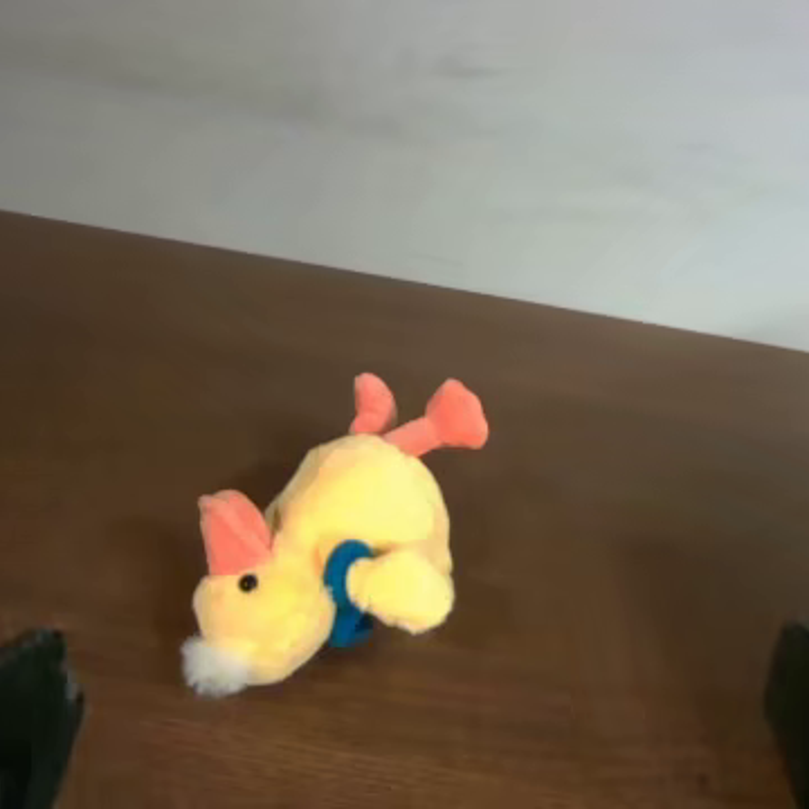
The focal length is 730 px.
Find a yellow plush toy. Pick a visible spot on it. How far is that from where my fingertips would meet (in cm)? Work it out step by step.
Where the fingertips would meet: pixel (422, 664), depth: about 9.5 cm
Yellow plush toy: pixel (329, 562), depth: about 26.6 cm
Ahead = object depth - fingertip depth = 26.6 - 9.5 = 17.1 cm
Right of the fingertips: about -3.6 cm
Down from the fingertips: about 2.3 cm
Total distance = sqrt(ahead^2 + right^2 + down^2) = sqrt(17.1^2 + (-3.6)^2 + 2.3^2) = 17.6 cm
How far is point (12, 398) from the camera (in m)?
0.394
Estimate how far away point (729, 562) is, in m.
0.369
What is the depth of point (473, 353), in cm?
52.3
